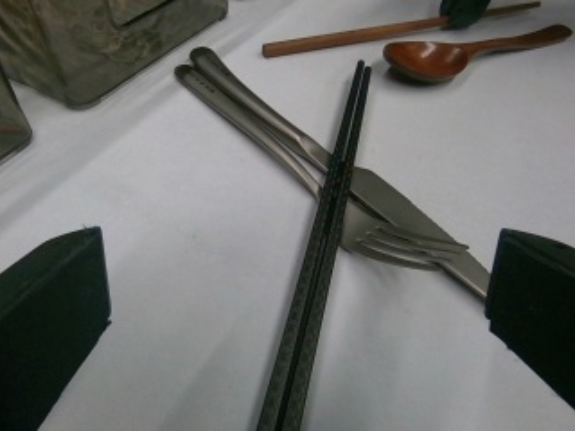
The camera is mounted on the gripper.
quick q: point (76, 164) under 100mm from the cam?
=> No.
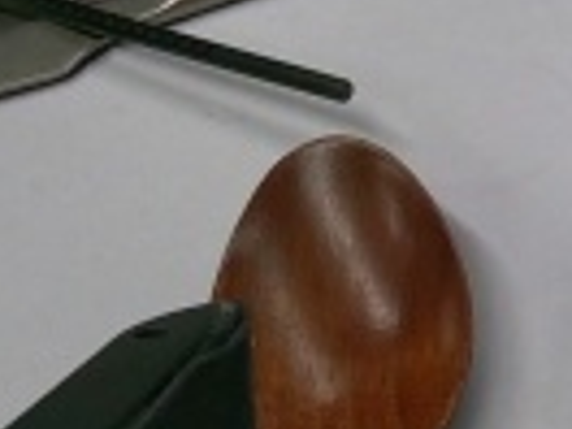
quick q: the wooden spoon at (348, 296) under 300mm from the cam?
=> Yes.
